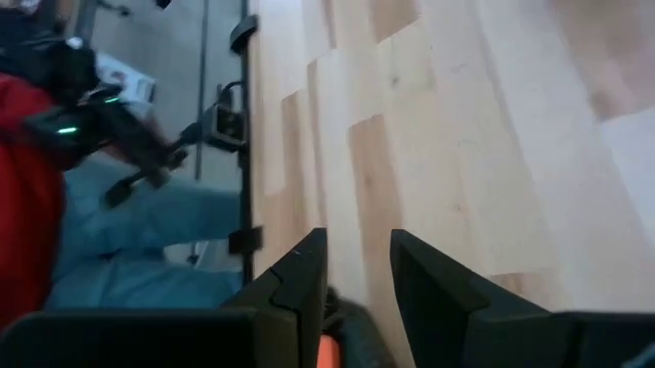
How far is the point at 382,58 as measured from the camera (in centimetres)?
31.2

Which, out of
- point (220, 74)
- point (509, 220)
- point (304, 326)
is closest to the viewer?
point (304, 326)

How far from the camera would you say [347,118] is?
32.4 centimetres

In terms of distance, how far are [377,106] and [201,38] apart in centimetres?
265.0

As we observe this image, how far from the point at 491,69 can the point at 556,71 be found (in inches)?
1.64

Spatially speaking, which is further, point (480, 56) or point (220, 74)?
point (220, 74)

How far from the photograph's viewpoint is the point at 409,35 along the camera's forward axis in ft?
0.980

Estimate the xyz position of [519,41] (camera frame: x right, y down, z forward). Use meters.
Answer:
(0.139, -0.104, 0.238)

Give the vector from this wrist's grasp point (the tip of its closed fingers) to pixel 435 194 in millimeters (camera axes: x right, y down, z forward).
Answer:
(72, -12, 144)

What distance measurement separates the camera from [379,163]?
291 mm

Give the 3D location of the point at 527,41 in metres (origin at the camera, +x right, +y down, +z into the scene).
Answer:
(0.142, -0.103, 0.234)

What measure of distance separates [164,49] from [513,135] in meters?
3.353

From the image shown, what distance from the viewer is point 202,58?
2.435 metres

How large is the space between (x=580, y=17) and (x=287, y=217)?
285 mm

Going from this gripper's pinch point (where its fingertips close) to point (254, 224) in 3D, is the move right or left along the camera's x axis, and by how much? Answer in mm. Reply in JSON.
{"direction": "left", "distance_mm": 94}

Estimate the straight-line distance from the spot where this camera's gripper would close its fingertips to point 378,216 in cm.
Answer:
17.4

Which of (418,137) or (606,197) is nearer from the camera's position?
(606,197)

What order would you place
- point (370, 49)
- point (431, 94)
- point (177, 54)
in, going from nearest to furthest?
point (431, 94)
point (370, 49)
point (177, 54)

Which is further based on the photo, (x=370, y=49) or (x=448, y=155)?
(x=370, y=49)

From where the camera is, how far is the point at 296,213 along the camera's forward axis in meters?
0.340

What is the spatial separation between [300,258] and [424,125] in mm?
220

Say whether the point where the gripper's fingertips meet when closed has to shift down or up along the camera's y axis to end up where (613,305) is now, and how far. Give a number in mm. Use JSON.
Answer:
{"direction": "down", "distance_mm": 46}

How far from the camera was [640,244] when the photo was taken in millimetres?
176

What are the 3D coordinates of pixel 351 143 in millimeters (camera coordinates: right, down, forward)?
(23, -40, 314)

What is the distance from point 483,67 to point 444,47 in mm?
41

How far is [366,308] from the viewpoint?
0.267 metres

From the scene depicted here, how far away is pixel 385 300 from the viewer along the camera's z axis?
26.0 centimetres
